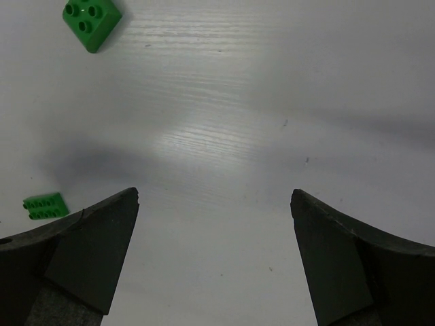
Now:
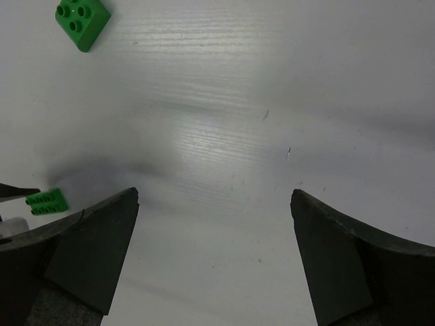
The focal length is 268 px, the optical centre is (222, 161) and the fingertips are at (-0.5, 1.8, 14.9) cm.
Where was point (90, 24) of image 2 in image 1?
[100, 24]
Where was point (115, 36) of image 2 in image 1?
[126, 37]
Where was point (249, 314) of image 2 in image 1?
[256, 322]
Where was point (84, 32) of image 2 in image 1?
[94, 32]
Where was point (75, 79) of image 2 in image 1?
[81, 81]
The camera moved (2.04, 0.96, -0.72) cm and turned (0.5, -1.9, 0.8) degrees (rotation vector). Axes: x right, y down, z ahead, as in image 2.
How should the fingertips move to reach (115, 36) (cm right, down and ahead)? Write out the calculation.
Match in image 1: (126, 37)
Lens distortion: small
Without the rotation = (126, 37) rotated by (-0.5, 1.9, -0.8) degrees = (135, 42)
Parallax in x = 135 − 115 = 20 px
Pixels from centre = 135 − 222 = -87 px
Depth = (focal length × move right − pixels from centre × move ahead) ÷ parallax = (268 × 2.04 − (-87) × (-0.72)) ÷ 20 = (546.72 − 62.64) ÷ 20 = 484.08 ÷ 20 = 24.2 cm
Right of the camera ≈ -9.9 cm
Down from the camera ≈ -11.5 cm
From the fingertips = (right, down, depth) − fingertips = (-9.9, -11.5, 24.2) − (-0.5, 1.8, 14.9) = (-9.4, -13.3, 9.3) cm
Would closing now pinch that exact spot? no
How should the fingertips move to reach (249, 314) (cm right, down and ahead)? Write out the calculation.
Match in image 1: (256, 322)
Lens distortion: small
Without the rotation = (256, 322) rotated by (-0.5, 1.9, -0.8) degrees = (268, 325)
Parallax in x = 268 − 249 = 19 px
Pixels from centre = 268 − 222 = 46 px
Depth = (focal length × move right − pixels from centre × move ahead) ÷ parallax = (268 × 2.04 − 46 × (-0.72)) ÷ 19 = (546.72 − (-33.12)) ÷ 19 = 579.84 ÷ 19 = 30.5 cm
Right of the camera ≈ 3.0 cm
Down from the camera ≈ 17.6 cm
From the fingertips = (right, down, depth) − fingertips = (3.0, 17.6, 30.5) − (-0.5, 1.8, 14.9) = (3.5, 15.8, 15.6) cm
Would closing now pinch that exact spot? no
